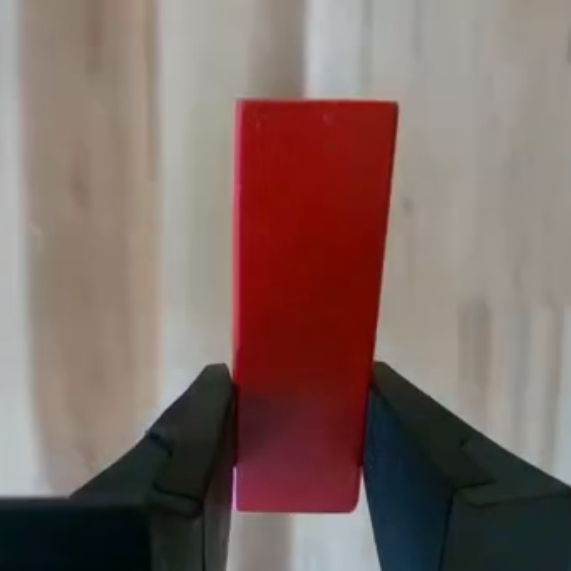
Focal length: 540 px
Seen from the camera, the red block seen at (315, 144) lies at a depth of 3 inches.
End to end, the red block seen at (315, 144) spans about 3 inches.
Side to side, the width of the red block seen at (315, 144) is about 1 inch.
